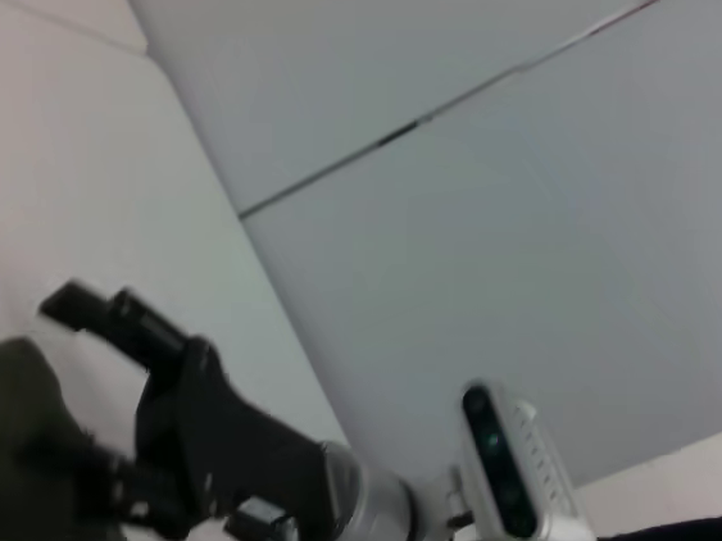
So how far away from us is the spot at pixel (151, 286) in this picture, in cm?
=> Approx. 55.2 centimeters.
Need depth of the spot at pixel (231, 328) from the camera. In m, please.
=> Approx. 0.643 meters.
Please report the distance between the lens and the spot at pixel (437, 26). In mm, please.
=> Approx. 729 millimeters.
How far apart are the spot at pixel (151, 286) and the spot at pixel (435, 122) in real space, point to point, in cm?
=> Approx. 32.5 centimeters.
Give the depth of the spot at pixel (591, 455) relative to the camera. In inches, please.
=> Approx. 29.3 inches.
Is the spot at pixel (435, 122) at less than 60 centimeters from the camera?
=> Nope.
